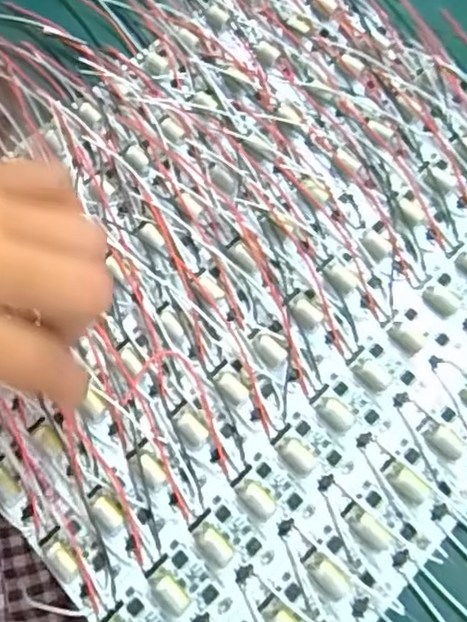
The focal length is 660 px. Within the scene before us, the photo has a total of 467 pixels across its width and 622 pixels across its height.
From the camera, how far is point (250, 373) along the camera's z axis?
0.923 ft

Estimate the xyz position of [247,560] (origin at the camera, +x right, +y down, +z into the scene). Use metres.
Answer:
(0.003, 0.089, 0.263)

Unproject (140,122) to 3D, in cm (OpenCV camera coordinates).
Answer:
(-4.7, -9.4, 31.1)

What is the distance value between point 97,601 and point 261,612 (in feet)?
0.19

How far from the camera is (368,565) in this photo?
0.869ft

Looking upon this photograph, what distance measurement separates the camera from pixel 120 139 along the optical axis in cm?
30.8

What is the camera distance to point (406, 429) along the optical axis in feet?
0.92

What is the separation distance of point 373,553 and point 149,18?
0.27 metres

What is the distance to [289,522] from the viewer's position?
0.27 meters

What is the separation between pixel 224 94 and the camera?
1.048 feet

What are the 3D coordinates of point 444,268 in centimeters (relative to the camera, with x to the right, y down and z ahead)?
(8.9, -2.1, 30.1)

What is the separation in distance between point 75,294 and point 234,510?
0.11 m

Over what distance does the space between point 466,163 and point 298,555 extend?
187mm

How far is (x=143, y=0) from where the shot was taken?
335 millimetres

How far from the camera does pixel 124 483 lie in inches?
10.47

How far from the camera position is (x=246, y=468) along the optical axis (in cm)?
27.2
